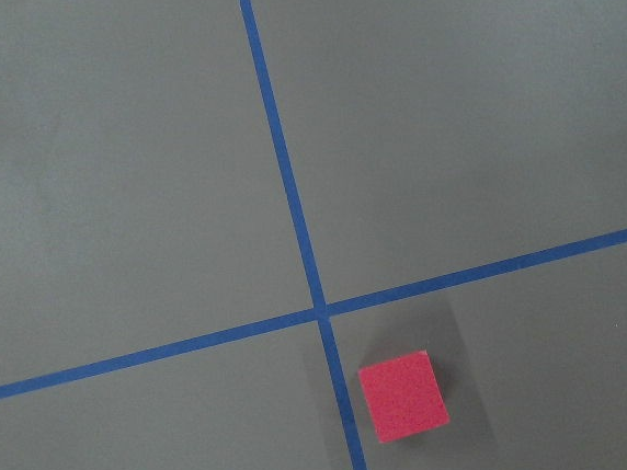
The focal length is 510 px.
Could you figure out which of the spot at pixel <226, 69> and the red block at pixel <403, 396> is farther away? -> The spot at pixel <226, 69>.
